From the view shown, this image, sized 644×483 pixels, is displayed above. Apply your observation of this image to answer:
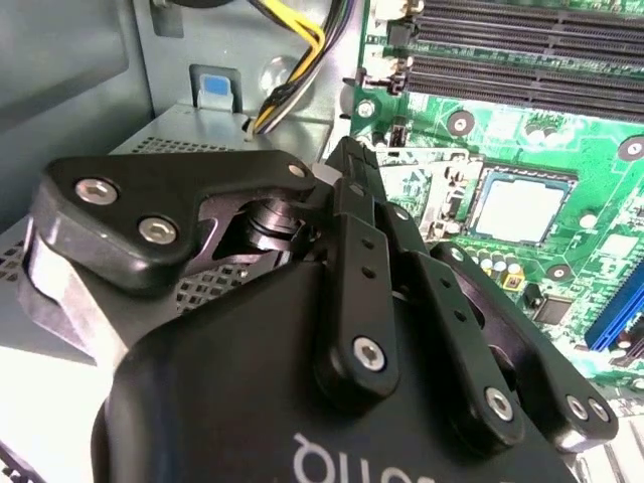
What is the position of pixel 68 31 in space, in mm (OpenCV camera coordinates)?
(-96, -80, 151)

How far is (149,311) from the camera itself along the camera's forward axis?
7.3cm

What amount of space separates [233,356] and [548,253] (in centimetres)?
20.3

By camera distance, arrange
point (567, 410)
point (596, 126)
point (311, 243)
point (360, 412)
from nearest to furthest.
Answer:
point (360, 412) < point (567, 410) < point (311, 243) < point (596, 126)

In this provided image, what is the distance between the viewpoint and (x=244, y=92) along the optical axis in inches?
7.84

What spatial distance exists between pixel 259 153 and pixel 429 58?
0.297 ft

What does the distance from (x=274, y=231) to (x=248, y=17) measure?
11.6 cm

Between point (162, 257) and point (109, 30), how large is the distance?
0.153m

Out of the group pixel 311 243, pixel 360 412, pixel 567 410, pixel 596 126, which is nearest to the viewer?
pixel 360 412

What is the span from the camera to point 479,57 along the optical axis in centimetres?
16.1

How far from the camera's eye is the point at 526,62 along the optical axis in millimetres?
158

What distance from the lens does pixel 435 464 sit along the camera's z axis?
0.064 metres

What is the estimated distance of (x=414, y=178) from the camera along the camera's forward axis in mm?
201

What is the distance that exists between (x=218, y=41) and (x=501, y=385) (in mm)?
183

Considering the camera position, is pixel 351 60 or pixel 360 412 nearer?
pixel 360 412

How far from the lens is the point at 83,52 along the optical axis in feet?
0.525

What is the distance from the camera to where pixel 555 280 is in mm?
223

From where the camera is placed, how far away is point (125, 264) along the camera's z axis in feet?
0.227

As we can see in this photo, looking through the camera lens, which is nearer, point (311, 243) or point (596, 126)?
point (311, 243)

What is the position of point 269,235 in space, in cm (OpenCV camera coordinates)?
(-1.5, -0.1, 11.9)

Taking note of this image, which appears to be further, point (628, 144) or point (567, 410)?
point (628, 144)

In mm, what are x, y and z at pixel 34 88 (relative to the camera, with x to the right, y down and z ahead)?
(-101, -54, 140)
